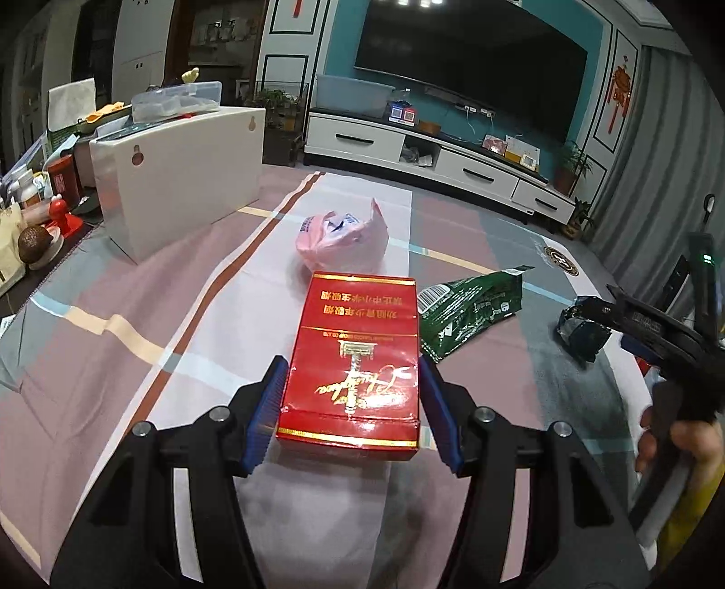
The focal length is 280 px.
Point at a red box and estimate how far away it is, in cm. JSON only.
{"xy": [351, 391], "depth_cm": 10.5}
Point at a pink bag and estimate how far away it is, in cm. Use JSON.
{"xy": [333, 242], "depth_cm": 19.0}
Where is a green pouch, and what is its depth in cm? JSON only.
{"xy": [456, 309], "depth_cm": 20.1}
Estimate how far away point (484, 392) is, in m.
0.178
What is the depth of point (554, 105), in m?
1.303
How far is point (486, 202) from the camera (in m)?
1.729
